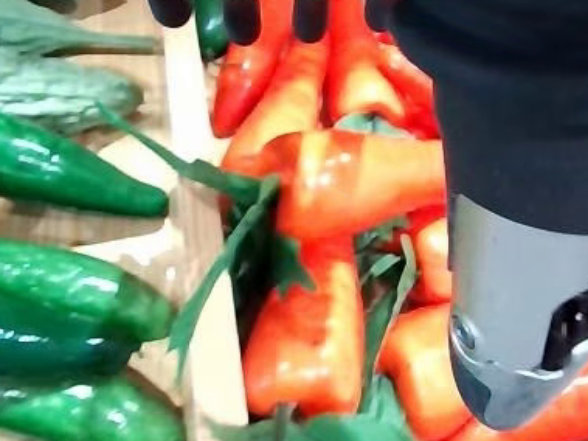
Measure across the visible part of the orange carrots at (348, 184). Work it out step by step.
Actual size ~ 3.9 cm
Opposite edges: (341, 131), (355, 231)
Size in the image = sqrt((355 - 341)**2 + (231 - 131)**2) = 101 px
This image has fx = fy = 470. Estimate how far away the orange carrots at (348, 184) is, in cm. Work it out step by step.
Distance = focal length * actual size / size in the image = 470 * 3.9 / 101 = 18.1 cm
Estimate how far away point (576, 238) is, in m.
0.063
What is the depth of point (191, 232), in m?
0.181
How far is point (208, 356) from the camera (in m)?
0.158
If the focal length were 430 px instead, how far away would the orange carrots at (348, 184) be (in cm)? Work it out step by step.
Distance = focal length * actual size / size in the image = 430 * 3.9 / 101 = 16.6 cm
